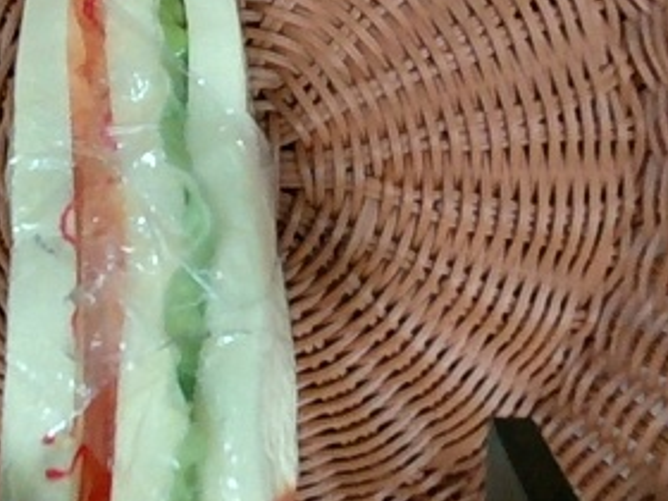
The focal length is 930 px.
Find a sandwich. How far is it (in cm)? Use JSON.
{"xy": [146, 289], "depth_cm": 16.5}
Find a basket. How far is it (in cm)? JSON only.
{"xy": [547, 29], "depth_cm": 23.4}
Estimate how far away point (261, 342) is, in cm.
16.5
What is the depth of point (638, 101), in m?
0.235
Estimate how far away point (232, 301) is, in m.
0.166
